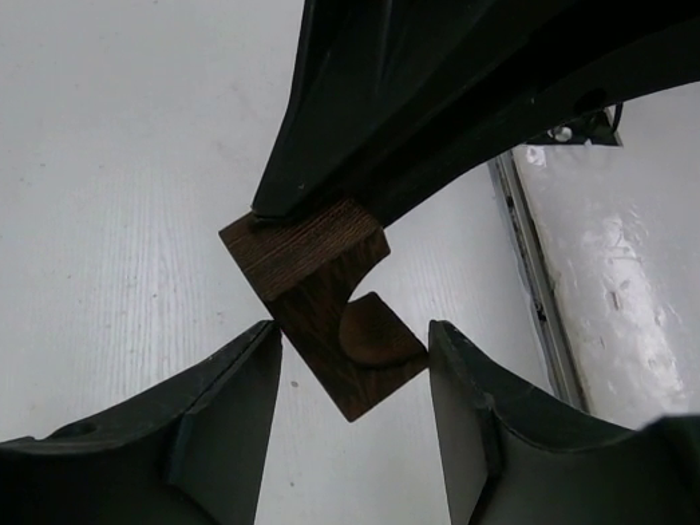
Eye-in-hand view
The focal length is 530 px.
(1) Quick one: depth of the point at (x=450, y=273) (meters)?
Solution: From the viewpoint of this photo, the point at (x=450, y=273) is 0.457 meters away.
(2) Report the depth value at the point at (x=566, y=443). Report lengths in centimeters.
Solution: The z-distance from the camera to the point at (x=566, y=443) is 6.2 centimeters.
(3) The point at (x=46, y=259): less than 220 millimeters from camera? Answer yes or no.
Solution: No.
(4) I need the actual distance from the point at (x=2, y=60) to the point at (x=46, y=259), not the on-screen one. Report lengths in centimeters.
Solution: The Euclidean distance from the point at (x=2, y=60) to the point at (x=46, y=259) measures 19.6 centimeters.
